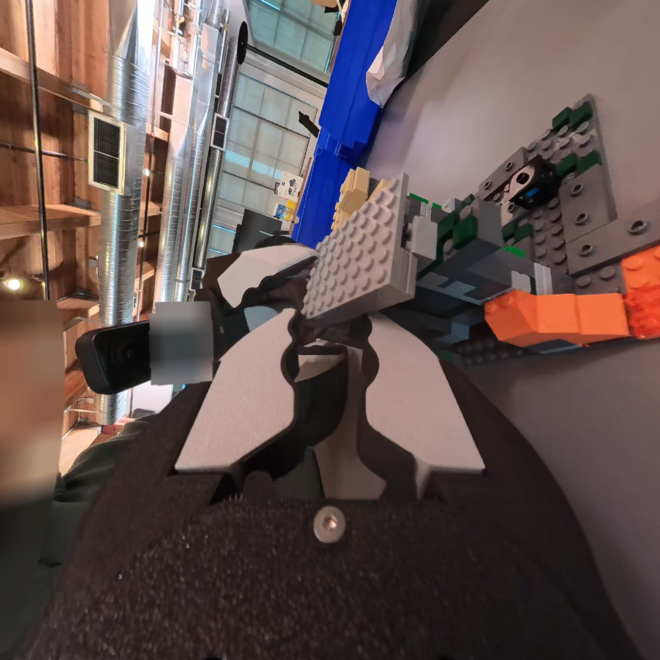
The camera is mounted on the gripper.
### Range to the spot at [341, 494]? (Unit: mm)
299 mm

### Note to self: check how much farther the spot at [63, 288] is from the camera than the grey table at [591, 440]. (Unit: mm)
3560 mm

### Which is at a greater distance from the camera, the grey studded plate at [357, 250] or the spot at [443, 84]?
the spot at [443, 84]

